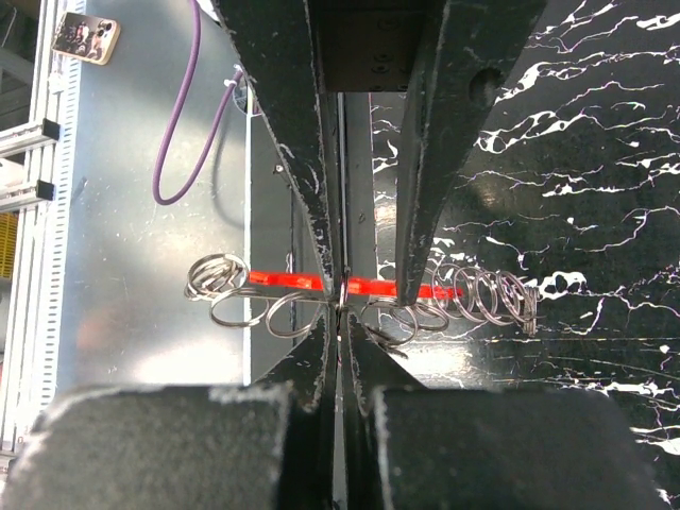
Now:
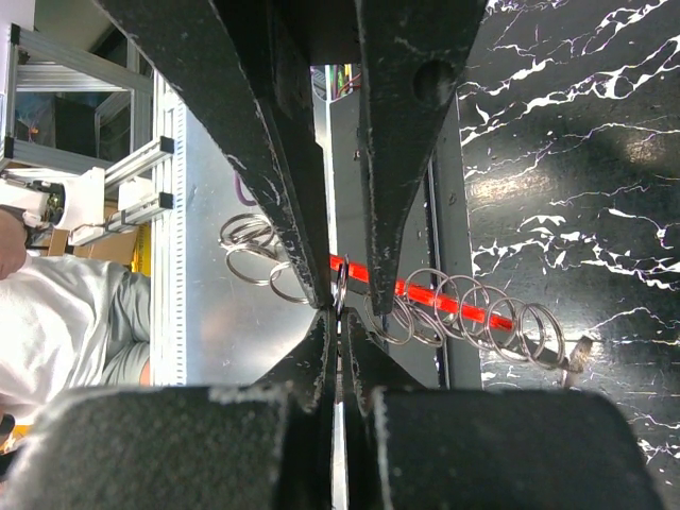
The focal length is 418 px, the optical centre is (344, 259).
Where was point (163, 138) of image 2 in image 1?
[46, 122]
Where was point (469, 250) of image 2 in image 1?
[375, 263]
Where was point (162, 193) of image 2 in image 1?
[40, 182]
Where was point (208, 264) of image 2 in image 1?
[97, 263]
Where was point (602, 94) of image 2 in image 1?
[484, 147]
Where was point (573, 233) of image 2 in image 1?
[459, 253]
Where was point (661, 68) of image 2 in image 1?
[524, 136]
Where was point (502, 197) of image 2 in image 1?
hidden
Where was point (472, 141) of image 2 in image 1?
[382, 170]
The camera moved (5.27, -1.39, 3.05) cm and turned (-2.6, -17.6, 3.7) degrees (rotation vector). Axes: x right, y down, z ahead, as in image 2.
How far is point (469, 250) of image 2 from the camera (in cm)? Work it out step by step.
Match in image 1: (375, 263)
Lens distortion: small
Without the rotation = (375, 263) rotated by (2.6, 17.6, -3.7) degrees = (511, 237)
Shift in x = 511 - 469 = 42 px
Pixels from centre = 511 - 344 = 167 px
Depth = (focal length · move right - pixels from centre · move ahead) / shift = (418 · 5.27 - 167 · 3.05) / 42 = (2202.86 - 509.35) / 42 = 1693.51 / 42 = 40.3 cm
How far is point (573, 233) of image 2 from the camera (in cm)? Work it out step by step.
Match in image 1: (459, 253)
Lens distortion: small
Without the rotation = (459, 253) rotated by (2.6, 17.6, -3.7) degrees = (614, 218)
Shift in x = 614 - 573 = 41 px
Pixels from centre = 614 - 344 = 270 px
Depth = (focal length · move right - pixels from centre · move ahead) / shift = (418 · 5.27 - 270 · 3.05) / 41 = (2202.86 - 823.5) / 41 = 1379.36 / 41 = 33.6 cm
